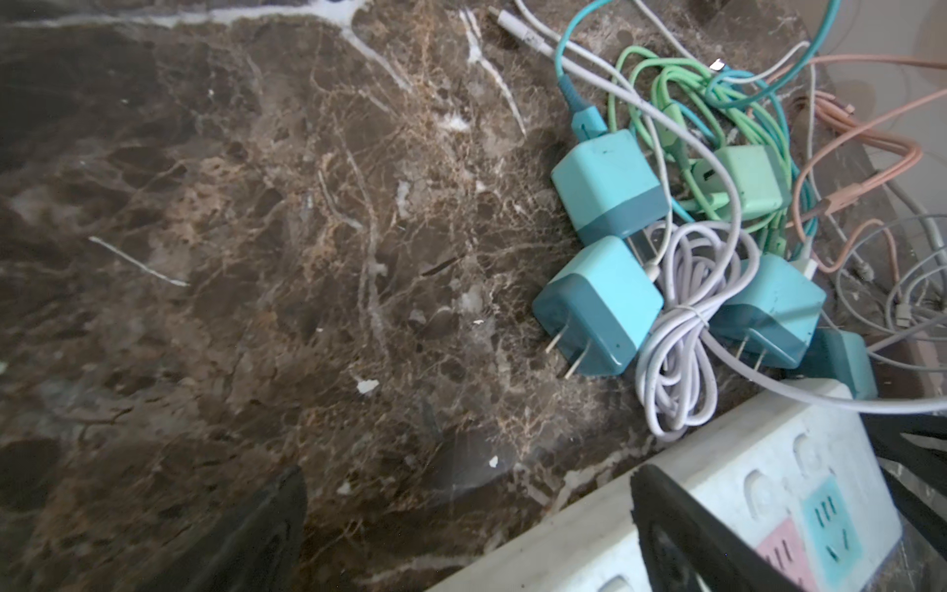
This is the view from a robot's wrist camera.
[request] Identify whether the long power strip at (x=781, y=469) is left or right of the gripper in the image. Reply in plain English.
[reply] In the photo, the long power strip at (x=781, y=469) is found to the right of the gripper.
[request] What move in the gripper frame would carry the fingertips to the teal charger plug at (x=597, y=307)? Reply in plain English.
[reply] The hand-frame displacement from the fingertips to the teal charger plug at (x=597, y=307) is 0.053 m to the right, 0.024 m up and 0.056 m forward.
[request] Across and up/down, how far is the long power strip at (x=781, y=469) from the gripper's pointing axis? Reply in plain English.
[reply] In the end effector's frame, pointing the fingers straight at the long power strip at (x=781, y=469) calls for a shift of 0.144 m to the right and 0.046 m down.
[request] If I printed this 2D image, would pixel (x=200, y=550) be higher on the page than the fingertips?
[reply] No.
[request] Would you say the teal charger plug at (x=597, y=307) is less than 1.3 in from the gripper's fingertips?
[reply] No
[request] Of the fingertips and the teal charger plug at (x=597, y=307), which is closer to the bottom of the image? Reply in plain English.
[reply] The fingertips are nearer the bottom of the image than the teal charger plug at (x=597, y=307).
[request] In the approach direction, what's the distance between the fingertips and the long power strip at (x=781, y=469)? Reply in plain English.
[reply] Measured along the approach axis, the fingertips are short of the long power strip at (x=781, y=469) by 0.039 m.
